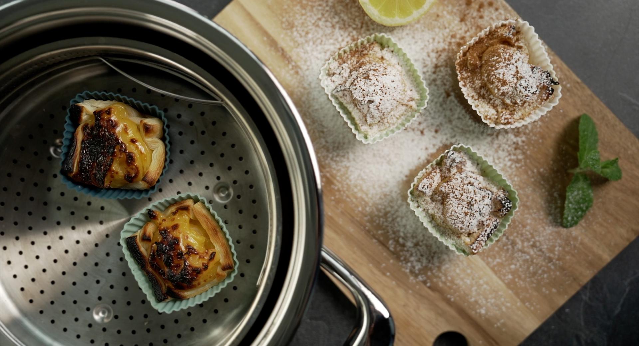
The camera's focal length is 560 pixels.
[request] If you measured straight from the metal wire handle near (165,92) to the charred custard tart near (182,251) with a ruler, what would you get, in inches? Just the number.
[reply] 3.3
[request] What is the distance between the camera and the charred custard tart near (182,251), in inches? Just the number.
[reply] 11.6
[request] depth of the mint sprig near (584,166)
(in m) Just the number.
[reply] 0.349
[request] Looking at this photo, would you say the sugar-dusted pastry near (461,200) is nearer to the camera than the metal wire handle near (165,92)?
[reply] no
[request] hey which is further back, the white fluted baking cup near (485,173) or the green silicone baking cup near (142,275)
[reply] white fluted baking cup
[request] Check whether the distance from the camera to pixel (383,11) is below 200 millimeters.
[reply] no
